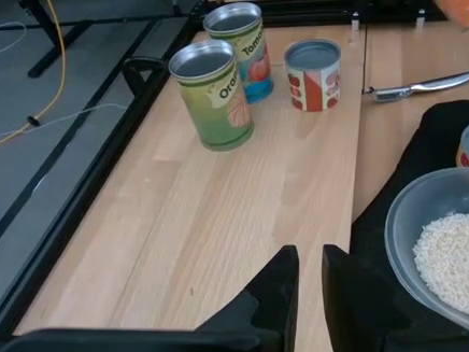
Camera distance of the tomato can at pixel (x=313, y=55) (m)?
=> Roughly 0.398 metres.
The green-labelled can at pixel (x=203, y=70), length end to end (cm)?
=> Roughly 11.7 centimetres.
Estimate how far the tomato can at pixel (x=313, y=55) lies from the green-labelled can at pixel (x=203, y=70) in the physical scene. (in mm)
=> Roughly 127 millimetres.
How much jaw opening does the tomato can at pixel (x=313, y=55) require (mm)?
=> Roughly 59 millimetres.
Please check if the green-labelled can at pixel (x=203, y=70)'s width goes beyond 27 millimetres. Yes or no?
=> Yes.
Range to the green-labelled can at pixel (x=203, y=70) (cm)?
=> Roughly 36.3 centimetres.
